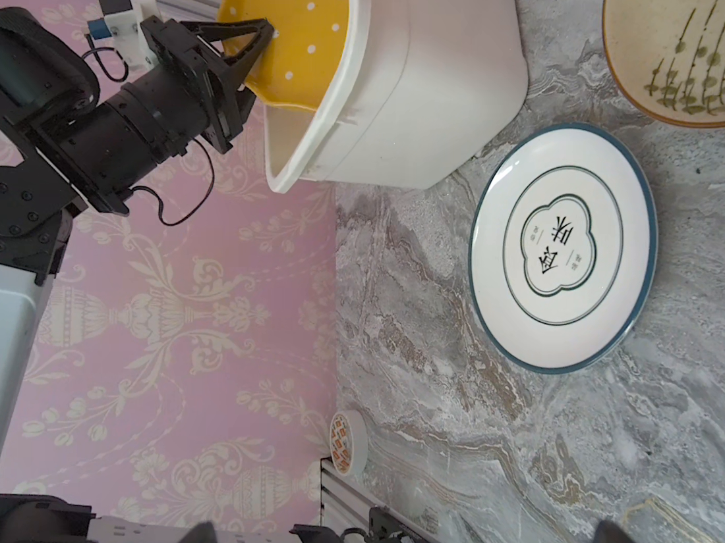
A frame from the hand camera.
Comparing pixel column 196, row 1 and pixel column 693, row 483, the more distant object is pixel column 196, row 1.
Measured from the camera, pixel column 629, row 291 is two hundred eighty-two millimetres away.
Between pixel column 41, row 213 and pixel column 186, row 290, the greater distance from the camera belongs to pixel column 186, row 290.
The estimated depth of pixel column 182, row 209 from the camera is seven hundred fifty-four millimetres.
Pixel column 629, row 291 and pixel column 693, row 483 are one hundred sixteen millimetres apart.
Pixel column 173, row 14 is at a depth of seven hundred seventy-two millimetres.
